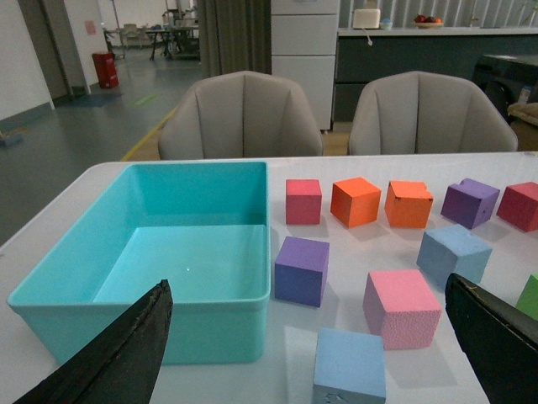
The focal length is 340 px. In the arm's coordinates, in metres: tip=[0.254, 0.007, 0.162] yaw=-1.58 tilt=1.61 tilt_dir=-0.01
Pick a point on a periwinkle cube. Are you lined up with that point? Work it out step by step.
Periwinkle cube: at (349, 369)
Where the gripper would land, going straight down: below the picture
Offset right in the picture ~ 0.066 m
Offset up in the picture ~ 0.105 m
Picture right, in the arm's axes = (cos(yaw), sin(yaw)) = (cos(-1.58), sin(-1.58)) = (-0.009, -1.000)
Picture up, in the arm's axes = (-sin(yaw), cos(yaw)) = (1.000, -0.009)
Move = offset right * picture right + offset up * picture up = 0.066 * (-0.009, -1.000) + 0.105 * (1.000, -0.009) = (0.104, -0.067) m
New position = tip + move = (0.254, 0.007) + (0.104, -0.067) = (0.358, -0.060) m
Distance to move = sqrt(0.104**2 + (-0.067)**2) = 0.124 m
Lined up (within 0.02 m)? 0.124 >= 0.02, so no
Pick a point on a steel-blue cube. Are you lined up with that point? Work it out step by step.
Steel-blue cube: at (454, 255)
Where the gripper would land, going straight down: below the picture
Offset right in the picture ~ 0.228 m
Offset up in the picture ~ 0.257 m
Picture right, in the arm's axes = (cos(yaw), sin(yaw)) = (cos(-1.58), sin(-1.58)) = (-0.009, -1.000)
Picture up, in the arm's axes = (-sin(yaw), cos(yaw)) = (1.000, -0.009)
Move = offset right * picture right + offset up * picture up = 0.228 * (-0.009, -1.000) + 0.257 * (1.000, -0.009) = (0.255, -0.230) m
New position = tip + move = (0.254, 0.007) + (0.255, -0.230) = (0.509, -0.223) m
Distance to move = sqrt(0.255**2 + (-0.230)**2) = 0.343 m
Lined up (within 0.02 m)? 0.343 >= 0.02, so no
